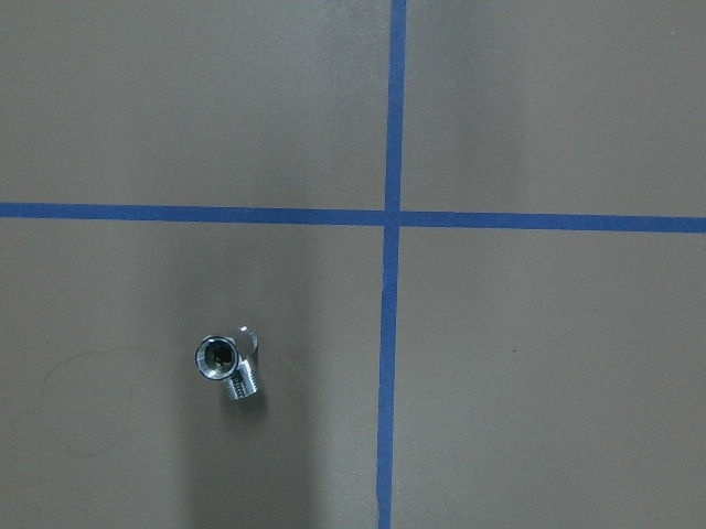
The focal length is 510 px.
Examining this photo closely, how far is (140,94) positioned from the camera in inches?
13.17

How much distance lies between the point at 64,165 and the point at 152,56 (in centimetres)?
9.3

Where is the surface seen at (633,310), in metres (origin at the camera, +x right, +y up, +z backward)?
(0.182, -0.031, -0.329)

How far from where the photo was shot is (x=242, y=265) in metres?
0.334

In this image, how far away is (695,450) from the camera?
32.9cm

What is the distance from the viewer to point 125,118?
13.19 inches

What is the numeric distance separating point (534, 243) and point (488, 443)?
134 mm

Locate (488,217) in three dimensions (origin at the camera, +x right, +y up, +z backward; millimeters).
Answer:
(87, 29, -330)

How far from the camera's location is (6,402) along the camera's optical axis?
1.112 feet

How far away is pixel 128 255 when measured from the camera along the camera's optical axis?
13.23 inches

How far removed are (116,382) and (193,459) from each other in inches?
2.83

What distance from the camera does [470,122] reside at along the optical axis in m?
0.330

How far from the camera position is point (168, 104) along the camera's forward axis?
0.334 meters

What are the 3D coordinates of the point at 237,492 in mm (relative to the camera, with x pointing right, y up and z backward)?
(-76, -152, -336)

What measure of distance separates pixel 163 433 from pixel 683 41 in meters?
0.425

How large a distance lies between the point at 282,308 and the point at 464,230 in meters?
0.129

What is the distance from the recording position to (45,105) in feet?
1.103

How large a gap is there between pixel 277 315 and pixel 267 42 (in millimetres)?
179
